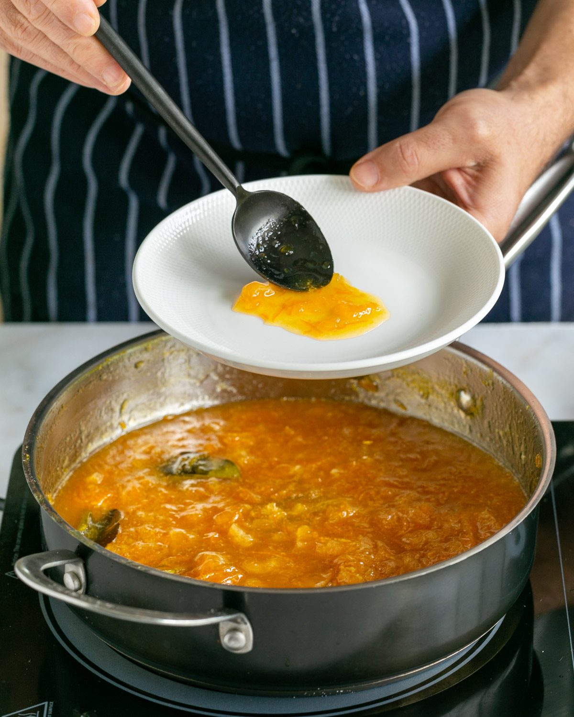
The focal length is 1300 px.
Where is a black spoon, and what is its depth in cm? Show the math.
Position in the image: (255, 212)
Opposite edges: (100, 18), (321, 285)
Apparent size = sqrt((321 - 100)^2 + (285 - 18)^2) = 347 px
Real size: about 20.3 cm
Distance = focal length * real size / apparent size = 1300 * 20.3 / 347 = 76.1 cm
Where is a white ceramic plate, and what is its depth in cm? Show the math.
Position in the image: (363, 249)
Opposite edges: (133, 284), (503, 269)
Apparent size = sqrt((503 - 133)^2 + (284 - 269)^2) = 370 px
Real size: about 21.6 cm
Distance = focal length * real size / apparent size = 1300 * 21.6 / 370 = 75.9 cm
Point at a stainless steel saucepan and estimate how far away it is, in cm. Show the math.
Position in the image: (282, 616)
Opposite edges: (45, 522), (532, 535)
Apparent size = sqrt((532 - 45)^2 + (535 - 522)^2) = 487 px
Real size: about 24.3 cm
Distance = focal length * real size / apparent size = 1300 * 24.3 / 487 = 64.9 cm
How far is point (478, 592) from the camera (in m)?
0.65
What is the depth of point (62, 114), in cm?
101.9
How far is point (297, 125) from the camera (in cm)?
95.8
